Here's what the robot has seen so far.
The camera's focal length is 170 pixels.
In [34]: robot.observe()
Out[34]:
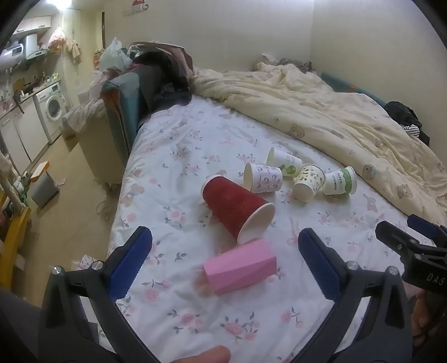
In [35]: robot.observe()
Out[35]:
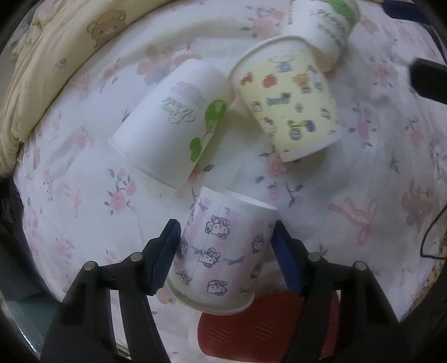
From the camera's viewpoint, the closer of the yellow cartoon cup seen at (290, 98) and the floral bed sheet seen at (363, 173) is the yellow cartoon cup.
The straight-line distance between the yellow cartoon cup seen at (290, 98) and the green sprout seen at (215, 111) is 50 mm.
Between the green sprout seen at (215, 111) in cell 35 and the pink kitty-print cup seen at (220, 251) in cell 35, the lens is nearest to the pink kitty-print cup.
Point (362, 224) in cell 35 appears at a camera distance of 126 mm.
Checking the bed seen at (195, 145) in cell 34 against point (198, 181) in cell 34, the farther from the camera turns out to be the bed seen at (195, 145) in cell 34.
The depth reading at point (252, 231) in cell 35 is 89 mm.
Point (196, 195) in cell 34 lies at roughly 359 mm from the camera.
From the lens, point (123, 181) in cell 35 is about 158 mm away.
